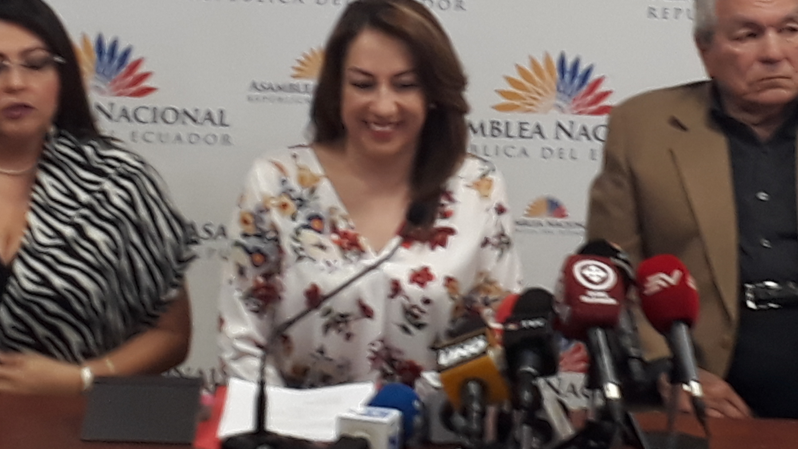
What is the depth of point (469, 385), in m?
1.734
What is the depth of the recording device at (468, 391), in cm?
176.6
